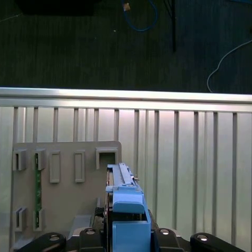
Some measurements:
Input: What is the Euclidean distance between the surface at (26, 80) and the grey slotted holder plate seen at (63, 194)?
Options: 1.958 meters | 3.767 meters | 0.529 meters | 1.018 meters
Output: 1.018 meters
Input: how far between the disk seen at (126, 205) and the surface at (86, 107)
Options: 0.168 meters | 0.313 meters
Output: 0.313 meters
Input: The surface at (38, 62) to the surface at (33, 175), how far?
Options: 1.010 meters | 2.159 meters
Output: 1.010 meters
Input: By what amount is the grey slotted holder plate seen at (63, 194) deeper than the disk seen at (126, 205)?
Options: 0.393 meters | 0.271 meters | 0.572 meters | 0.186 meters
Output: 0.271 meters
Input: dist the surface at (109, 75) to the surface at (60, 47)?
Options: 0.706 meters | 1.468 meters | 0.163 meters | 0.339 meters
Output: 0.339 meters
